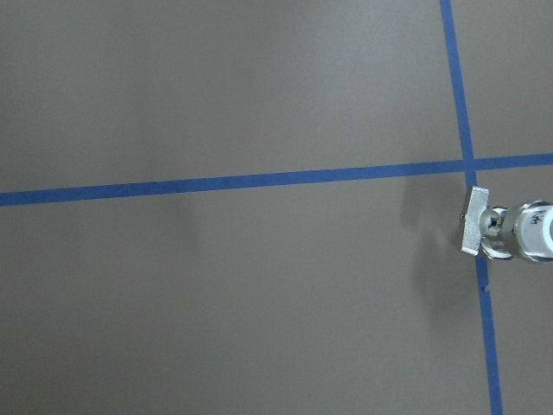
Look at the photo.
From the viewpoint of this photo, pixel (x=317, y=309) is 0.32 metres away.
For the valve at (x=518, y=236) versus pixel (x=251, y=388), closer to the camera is the valve at (x=518, y=236).
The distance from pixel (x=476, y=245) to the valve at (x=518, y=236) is 0.03 metres.
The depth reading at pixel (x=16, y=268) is 0.30 metres.
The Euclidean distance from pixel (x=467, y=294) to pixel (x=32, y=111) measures 0.38 metres.
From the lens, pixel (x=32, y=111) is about 0.31 metres away.
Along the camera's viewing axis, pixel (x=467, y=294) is 0.33 metres out.
